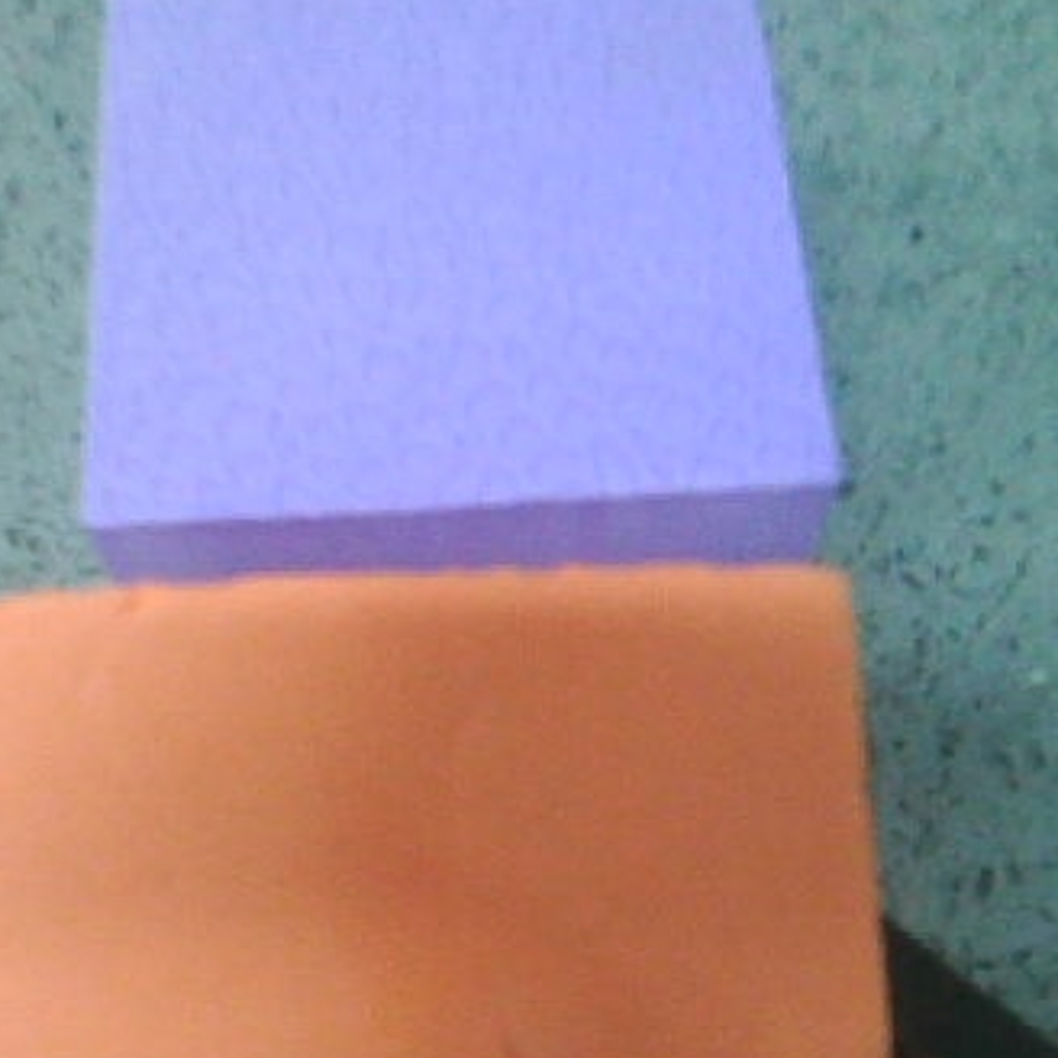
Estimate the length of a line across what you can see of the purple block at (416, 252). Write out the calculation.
Real size ≈ 6.0 cm
Opposite edges: (94, 262), (797, 241)
Apparent size = sqrt((797 - 94)^2 + (262 - 241)^2) = 703 px
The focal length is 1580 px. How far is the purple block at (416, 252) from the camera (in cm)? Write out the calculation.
Distance = focal length * real size / apparent size = 1580 * 6.0 / 703 = 13.5 cm
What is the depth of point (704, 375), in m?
0.13
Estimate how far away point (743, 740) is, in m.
0.09
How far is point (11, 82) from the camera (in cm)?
22.5
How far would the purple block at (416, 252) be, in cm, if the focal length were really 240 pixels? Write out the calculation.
Distance = focal length * real size / apparent size = 240 * 6.0 / 703 = 2.0 cm
